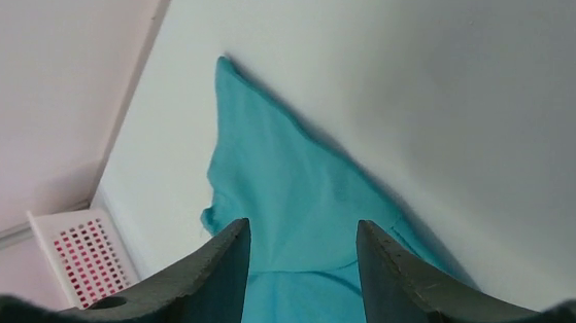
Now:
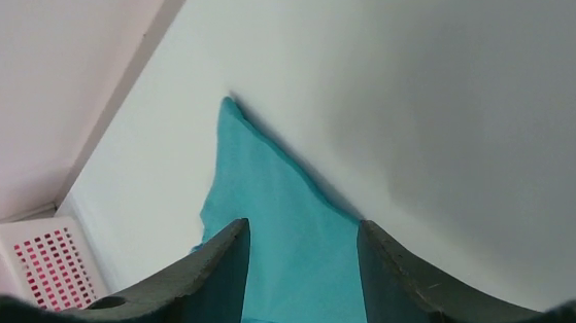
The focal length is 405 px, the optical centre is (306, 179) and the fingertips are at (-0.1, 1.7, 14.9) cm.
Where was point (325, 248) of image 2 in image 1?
[315, 187]
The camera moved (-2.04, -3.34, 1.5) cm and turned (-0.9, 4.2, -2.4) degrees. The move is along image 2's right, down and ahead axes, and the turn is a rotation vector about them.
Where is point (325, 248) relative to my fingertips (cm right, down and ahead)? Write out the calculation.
Match in image 1: (315, 187)
Lens distortion: small
Without the rotation = (315, 187) rotated by (0.9, -4.2, 2.4) degrees = (285, 180)
Disparity in y = 180 - 248 = -68 px
Pixels from centre = 180 - 179 = 1 px
Depth = (focal length * move down - pixels from centre * move ahead) / disparity = (405 * (-3.34) - 1 * 1.5) / (-68) = (-1352.7 - 1.5) / (-68) = -1354.2 / (-68) = 19.9 cm
Right of the camera = (x - centre x) * depth / focal length = (325 - 306) * 19.9 / 405 = 0.9 cm
Down from the camera = (y - centre y) * depth / focal length = (248 - 179) * 19.9 / 405 = 3.4 cm
Offset = (right, down, depth) - fingertips = (0.9, 3.4, 19.9) - (-0.1, 1.7, 14.9) = (1.0, 1.7, 5.0) cm
Between the fingers? no
